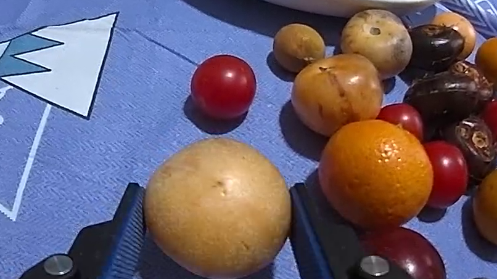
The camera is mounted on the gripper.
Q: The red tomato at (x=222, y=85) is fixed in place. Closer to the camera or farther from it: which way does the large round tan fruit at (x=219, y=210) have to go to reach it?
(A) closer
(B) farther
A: (B)
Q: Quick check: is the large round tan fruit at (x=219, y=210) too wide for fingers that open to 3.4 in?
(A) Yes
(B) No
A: (B)
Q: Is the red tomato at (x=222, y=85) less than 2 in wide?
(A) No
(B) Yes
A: (B)
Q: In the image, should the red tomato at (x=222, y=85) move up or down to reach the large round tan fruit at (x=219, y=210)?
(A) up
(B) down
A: (B)
